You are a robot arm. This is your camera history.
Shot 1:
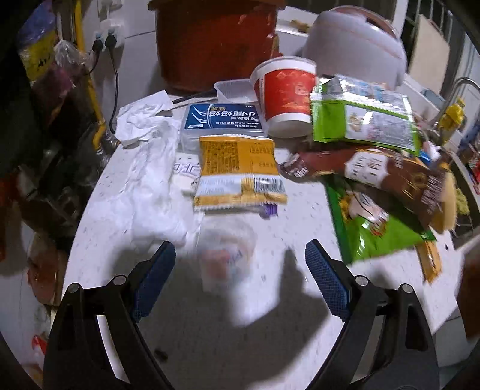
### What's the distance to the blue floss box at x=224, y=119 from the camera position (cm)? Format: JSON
{"answer_cm": 17.4}

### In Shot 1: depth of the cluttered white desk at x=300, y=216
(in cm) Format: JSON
{"answer_cm": 15.5}

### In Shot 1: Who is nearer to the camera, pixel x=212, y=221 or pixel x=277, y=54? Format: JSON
{"answer": "pixel x=212, y=221"}

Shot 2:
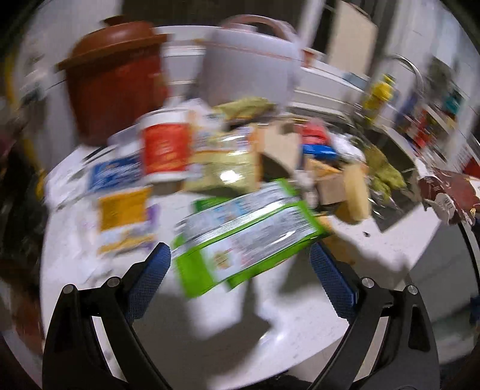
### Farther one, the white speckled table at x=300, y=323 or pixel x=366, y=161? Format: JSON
{"answer": "pixel x=366, y=161"}

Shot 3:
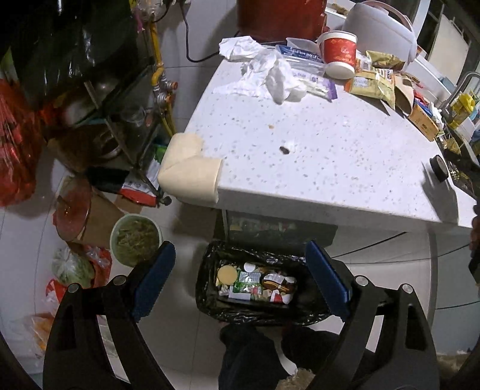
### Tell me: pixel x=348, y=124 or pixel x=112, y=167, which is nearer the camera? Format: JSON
{"answer": "pixel x=348, y=124"}

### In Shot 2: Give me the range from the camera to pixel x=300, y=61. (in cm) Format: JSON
{"answer_cm": 26.5}

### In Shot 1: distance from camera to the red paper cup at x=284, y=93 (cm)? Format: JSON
{"answer_cm": 15.7}

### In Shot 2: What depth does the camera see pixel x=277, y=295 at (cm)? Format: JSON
{"answer_cm": 17.4}

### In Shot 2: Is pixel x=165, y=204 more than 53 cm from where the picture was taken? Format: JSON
{"answer": false}

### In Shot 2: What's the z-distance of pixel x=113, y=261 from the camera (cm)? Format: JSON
{"answer_cm": 16.0}

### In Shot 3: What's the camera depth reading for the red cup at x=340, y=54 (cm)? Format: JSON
{"answer_cm": 20.5}

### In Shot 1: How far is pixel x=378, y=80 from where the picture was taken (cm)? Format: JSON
{"answer_cm": 19.9}

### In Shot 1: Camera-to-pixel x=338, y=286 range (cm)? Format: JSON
{"answer_cm": 6.9}

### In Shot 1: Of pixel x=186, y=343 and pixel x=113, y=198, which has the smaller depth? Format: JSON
{"answer": "pixel x=186, y=343"}

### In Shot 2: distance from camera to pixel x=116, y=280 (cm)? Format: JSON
{"answer_cm": 6.4}

